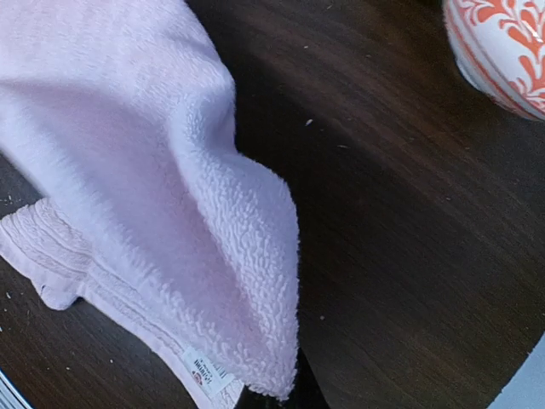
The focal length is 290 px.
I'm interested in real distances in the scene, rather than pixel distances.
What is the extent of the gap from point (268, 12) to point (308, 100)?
0.070 m

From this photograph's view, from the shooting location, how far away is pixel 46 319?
0.565ft

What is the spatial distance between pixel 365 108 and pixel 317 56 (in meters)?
0.044

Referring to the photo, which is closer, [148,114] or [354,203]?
[148,114]

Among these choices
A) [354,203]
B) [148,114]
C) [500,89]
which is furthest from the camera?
[354,203]

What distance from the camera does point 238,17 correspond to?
0.536ft

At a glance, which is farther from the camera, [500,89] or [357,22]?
[357,22]

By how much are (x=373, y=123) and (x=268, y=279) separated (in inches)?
4.65

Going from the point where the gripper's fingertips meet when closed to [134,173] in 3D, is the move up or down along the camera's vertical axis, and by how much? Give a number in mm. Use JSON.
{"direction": "up", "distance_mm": 68}

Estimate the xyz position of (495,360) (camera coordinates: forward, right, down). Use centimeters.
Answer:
(15.0, 16.3, 11.8)

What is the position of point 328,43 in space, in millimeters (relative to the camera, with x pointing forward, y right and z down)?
(160, 32, -100)

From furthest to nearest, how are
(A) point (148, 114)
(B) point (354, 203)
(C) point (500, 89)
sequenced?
(B) point (354, 203)
(A) point (148, 114)
(C) point (500, 89)

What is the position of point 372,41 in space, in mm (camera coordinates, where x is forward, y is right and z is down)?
(158, 61, -103)

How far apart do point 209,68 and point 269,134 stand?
1.97 inches

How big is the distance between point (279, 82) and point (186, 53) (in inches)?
2.26

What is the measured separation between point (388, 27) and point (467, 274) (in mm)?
169

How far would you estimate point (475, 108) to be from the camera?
15.3 cm

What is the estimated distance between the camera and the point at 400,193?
0.514ft

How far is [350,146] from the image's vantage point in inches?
6.25

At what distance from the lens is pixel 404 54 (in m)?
0.157

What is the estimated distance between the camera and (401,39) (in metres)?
0.157

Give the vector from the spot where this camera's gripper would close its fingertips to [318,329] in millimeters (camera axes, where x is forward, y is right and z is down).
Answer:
(67, 23, 20)

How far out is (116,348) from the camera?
0.550 ft

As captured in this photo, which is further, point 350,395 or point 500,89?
point 350,395

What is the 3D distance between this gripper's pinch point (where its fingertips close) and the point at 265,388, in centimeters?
2.9

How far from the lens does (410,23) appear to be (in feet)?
0.513

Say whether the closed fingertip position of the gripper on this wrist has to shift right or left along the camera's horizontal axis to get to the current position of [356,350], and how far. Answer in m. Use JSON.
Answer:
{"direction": "right", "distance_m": 0.047}
